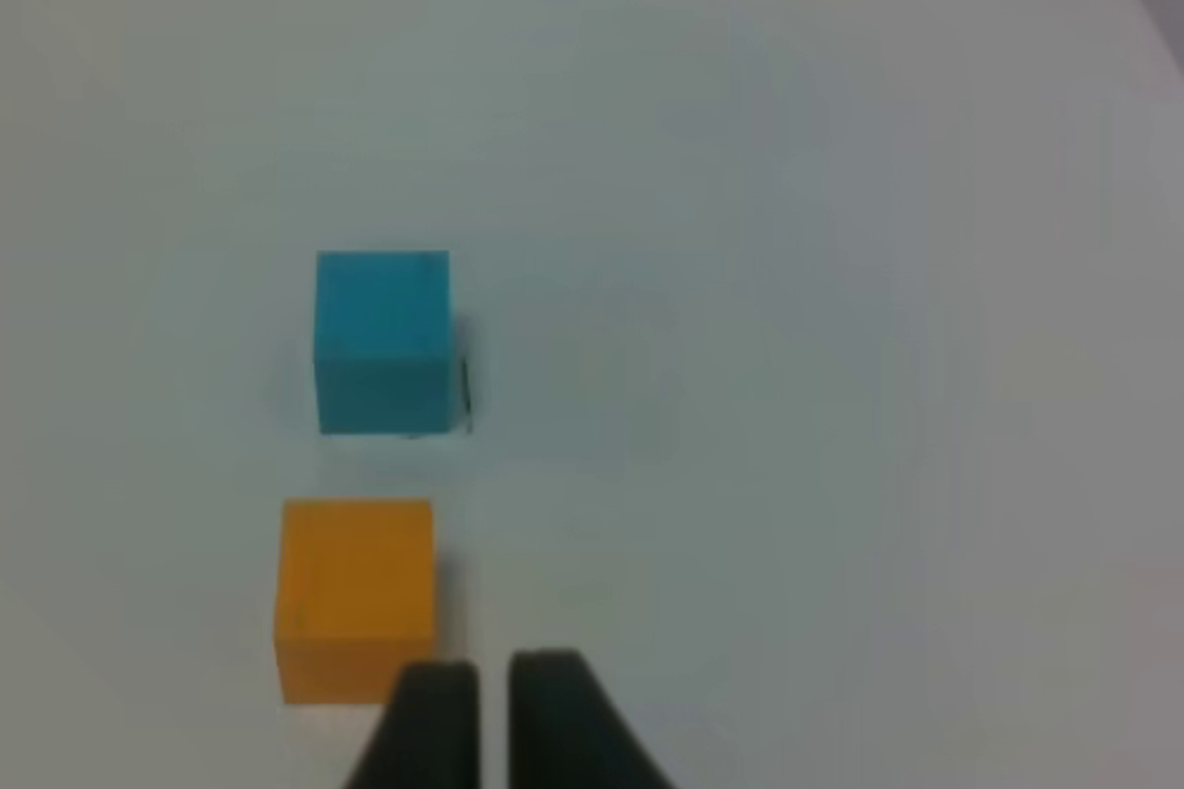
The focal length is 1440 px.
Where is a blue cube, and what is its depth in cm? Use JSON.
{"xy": [384, 341], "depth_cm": 41.7}
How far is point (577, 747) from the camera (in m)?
0.098
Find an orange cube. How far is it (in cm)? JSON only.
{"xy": [353, 596], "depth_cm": 36.6}
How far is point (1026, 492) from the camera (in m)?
0.433
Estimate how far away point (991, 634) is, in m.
0.404
